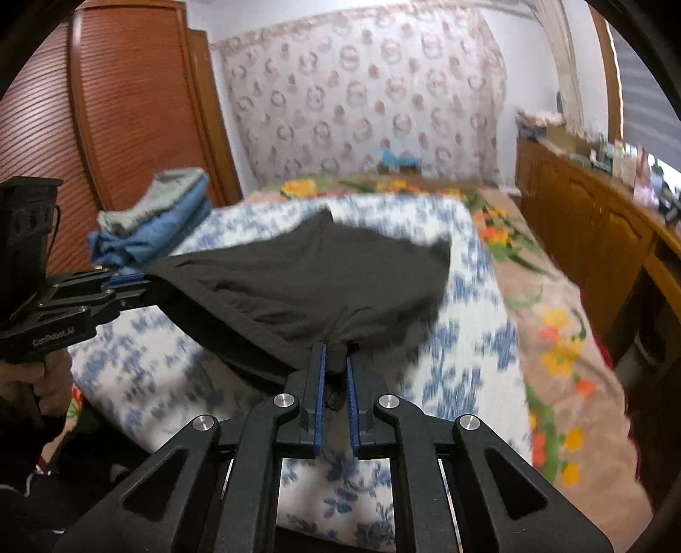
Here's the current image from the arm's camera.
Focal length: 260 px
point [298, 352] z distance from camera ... 5.3 in
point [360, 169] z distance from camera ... 80.4 in
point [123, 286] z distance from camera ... 5.6 in
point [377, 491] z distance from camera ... 4.8 in
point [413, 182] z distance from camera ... 51.6 in
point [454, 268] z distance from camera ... 10.9 in
